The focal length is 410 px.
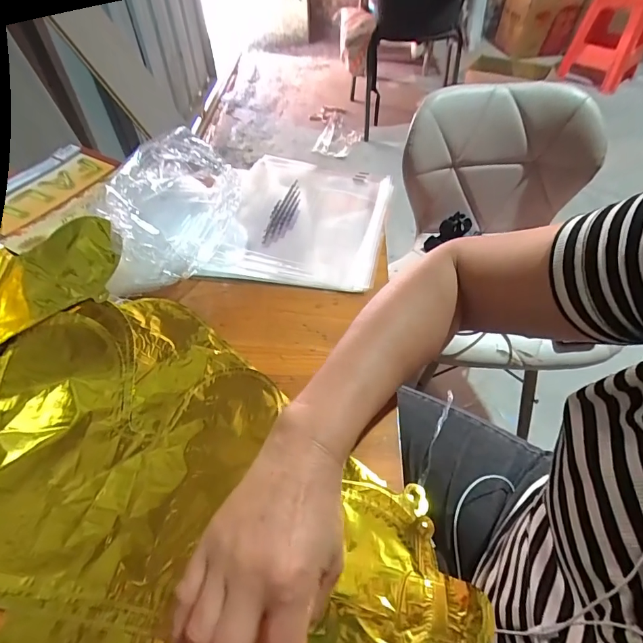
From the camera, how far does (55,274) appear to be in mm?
415

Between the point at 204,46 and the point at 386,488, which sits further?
the point at 204,46

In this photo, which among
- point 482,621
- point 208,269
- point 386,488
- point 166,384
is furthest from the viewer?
point 208,269

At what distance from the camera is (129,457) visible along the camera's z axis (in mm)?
332

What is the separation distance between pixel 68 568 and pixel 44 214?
41.1 cm

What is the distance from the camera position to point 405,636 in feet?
0.851

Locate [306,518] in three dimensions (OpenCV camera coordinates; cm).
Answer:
(-0.8, 11.4, 23.4)

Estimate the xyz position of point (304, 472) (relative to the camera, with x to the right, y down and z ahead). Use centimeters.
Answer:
(-1.0, 9.4, 25.3)

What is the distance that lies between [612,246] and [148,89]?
4.701ft

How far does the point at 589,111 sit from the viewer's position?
83.9 centimetres

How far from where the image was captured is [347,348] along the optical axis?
1.043ft

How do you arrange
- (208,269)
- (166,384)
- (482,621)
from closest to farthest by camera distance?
(482,621) < (166,384) < (208,269)

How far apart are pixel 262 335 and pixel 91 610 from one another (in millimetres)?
245

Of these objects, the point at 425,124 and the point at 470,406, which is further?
the point at 470,406

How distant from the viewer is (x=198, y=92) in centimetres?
237.3

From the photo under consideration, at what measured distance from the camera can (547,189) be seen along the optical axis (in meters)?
0.915

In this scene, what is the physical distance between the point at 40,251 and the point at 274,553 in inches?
15.98

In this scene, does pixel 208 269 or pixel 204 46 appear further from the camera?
pixel 204 46

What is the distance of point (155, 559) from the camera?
0.941ft

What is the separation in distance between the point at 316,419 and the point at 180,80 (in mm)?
2346

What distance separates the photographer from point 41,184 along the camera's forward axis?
0.547 metres

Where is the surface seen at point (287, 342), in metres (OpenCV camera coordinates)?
(-0.034, 0.021, 0.406)

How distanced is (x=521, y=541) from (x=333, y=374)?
0.861 feet
